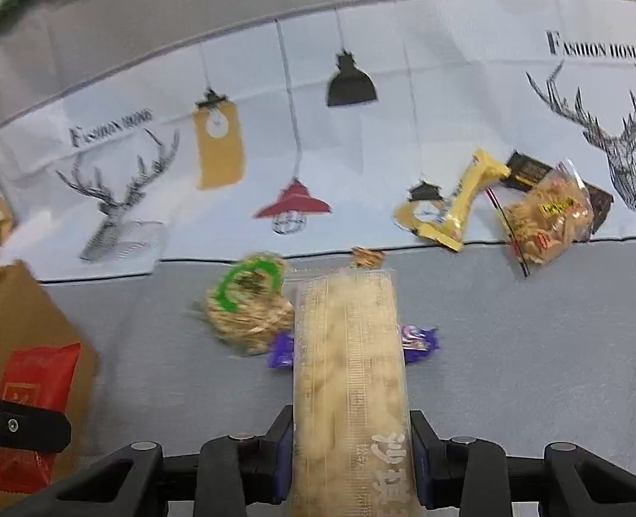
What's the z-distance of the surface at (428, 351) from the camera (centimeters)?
29.3
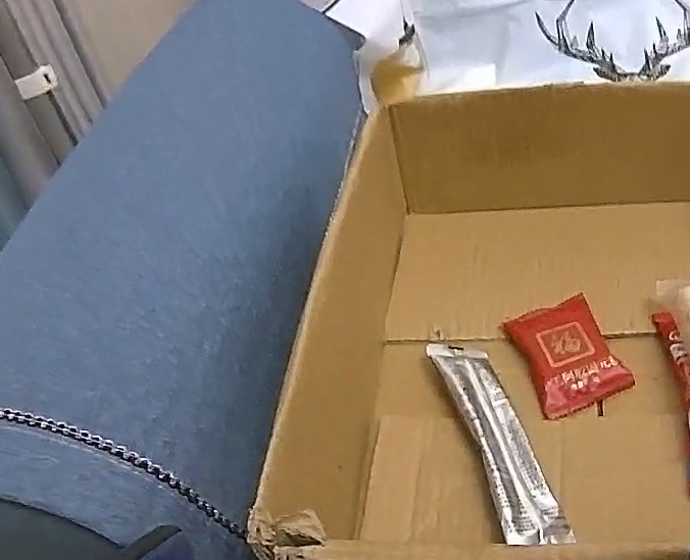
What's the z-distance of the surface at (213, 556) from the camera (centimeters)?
33.4
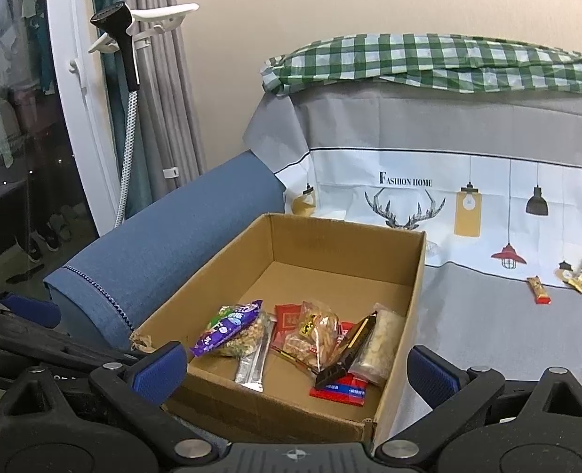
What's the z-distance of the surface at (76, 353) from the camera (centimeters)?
12.3
